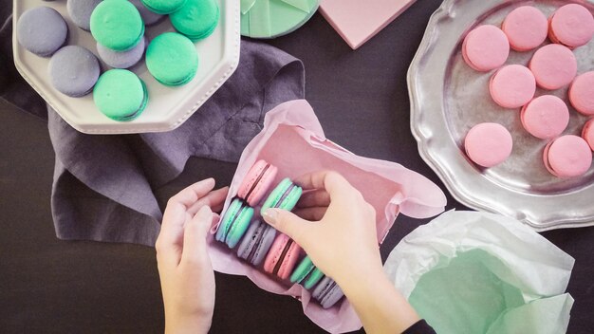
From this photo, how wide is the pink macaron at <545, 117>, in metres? About 0.046 m across.
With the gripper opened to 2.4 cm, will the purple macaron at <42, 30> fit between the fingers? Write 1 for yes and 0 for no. 0
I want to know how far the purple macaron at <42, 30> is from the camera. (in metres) Estimated at 0.580 m.
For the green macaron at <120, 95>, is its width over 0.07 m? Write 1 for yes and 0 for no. 0
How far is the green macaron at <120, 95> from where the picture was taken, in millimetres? That's 582 mm.
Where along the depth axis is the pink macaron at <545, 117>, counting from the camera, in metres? The depth is 0.686 m.
